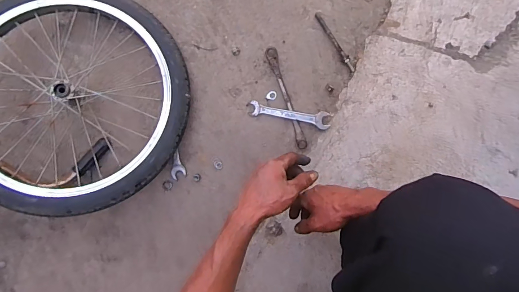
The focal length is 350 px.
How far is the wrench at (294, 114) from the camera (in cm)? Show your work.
Edges: (251, 112), (330, 124)
Actual size parallel to the image plane ~ 17.1 cm
Size in pixels = sqrt((330 - 251)**2 + (124 - 112)**2) = 80 px
Distance from the camera = focal length * actual size / size in pixels = 350 * 17.1 / 80 = 74.8 cm
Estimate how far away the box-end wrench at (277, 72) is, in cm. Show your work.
Edges: (269, 47), (303, 150)
Actual size parallel to the image plane ~ 23.0 cm
Size in pixels = sqrt((303 - 269)**2 + (150 - 47)**2) = 108 px
Distance from the camera = focal length * actual size / size in pixels = 350 * 23.0 / 108 = 74.5 cm
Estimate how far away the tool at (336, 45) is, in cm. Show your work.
Edges: (316, 12), (354, 72)
Actual size parallel to the image plane ~ 14.8 cm
Size in pixels = sqrt((354 - 316)**2 + (72 - 12)**2) = 71 px
Distance from the camera = focal length * actual size / size in pixels = 350 * 14.8 / 71 = 73.0 cm
